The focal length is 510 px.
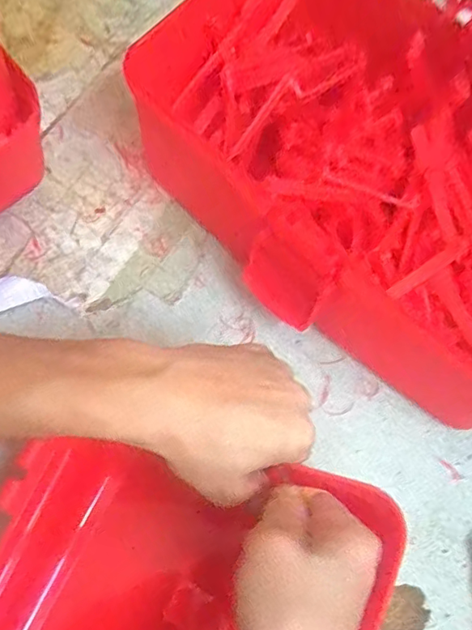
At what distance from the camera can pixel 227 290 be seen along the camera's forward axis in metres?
0.415

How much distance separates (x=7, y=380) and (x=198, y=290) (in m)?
0.209

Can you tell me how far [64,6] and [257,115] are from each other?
0.223 m

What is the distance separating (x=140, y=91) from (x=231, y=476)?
10.95 inches

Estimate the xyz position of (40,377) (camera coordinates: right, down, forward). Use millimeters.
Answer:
(-90, 31, 227)

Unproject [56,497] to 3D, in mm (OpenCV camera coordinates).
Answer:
(-119, 120, 304)

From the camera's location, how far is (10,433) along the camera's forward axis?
0.228 m

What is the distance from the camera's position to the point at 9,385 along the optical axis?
222mm

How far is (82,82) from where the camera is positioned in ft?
1.613

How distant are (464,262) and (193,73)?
230 mm

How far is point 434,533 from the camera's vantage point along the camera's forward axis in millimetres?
338

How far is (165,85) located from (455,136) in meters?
0.200

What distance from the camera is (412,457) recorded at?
0.364 meters

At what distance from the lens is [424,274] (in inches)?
14.16

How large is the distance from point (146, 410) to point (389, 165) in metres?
0.255

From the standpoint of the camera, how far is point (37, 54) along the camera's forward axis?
50.2 cm

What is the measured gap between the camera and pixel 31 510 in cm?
26.0

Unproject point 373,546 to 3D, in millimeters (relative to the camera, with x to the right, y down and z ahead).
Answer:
(66, 113, 227)
